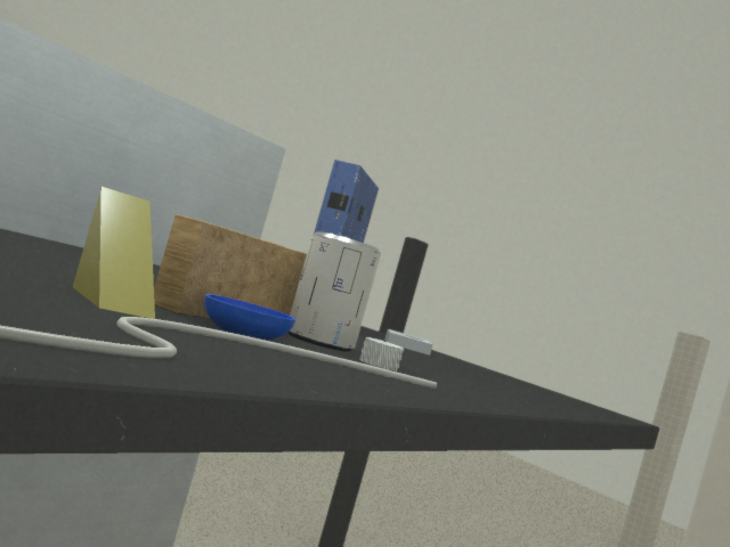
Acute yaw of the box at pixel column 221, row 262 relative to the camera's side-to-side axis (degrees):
57
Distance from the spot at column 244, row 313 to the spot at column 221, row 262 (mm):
97
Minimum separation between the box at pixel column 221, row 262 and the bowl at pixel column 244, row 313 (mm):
17
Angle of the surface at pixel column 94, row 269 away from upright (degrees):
0
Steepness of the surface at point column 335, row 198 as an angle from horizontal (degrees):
90
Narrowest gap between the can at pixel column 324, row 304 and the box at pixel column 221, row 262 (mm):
8
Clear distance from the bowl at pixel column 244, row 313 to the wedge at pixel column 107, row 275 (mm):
46
